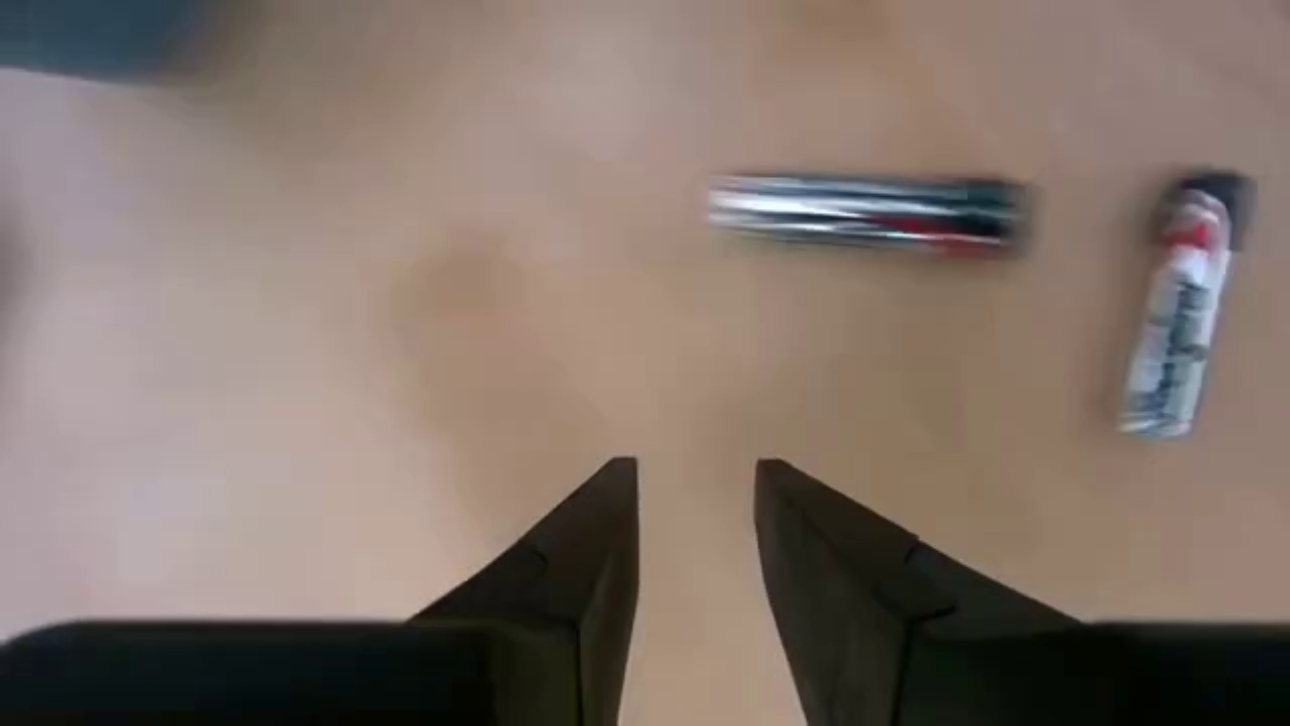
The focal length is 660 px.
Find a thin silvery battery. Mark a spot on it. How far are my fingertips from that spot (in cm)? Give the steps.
Where the fingertips would meet: pixel (711, 484), depth ≈ 11.0 cm
Thin silvery battery: pixel (1206, 202), depth ≈ 10.5 cm
Ahead = object depth − fingertip depth = 10.5 − 11.0 = -0.5 cm
Right of the fingertips ≈ 8.0 cm
Down from the fingertips ≈ -4.6 cm
Distance = √(ahead² + right² + down²) = √((-0.5)² + 8.0² + (-4.6)²) = 9.2 cm
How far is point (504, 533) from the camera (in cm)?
15.4
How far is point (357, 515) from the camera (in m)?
0.17
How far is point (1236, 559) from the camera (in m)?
0.11
